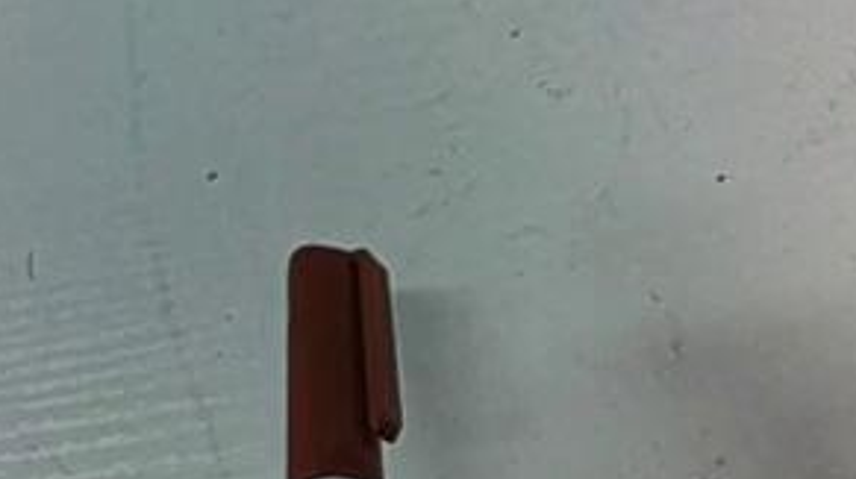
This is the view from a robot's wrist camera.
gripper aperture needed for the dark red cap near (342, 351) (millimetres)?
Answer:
13 millimetres
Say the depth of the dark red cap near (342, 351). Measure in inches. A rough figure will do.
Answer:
5 inches
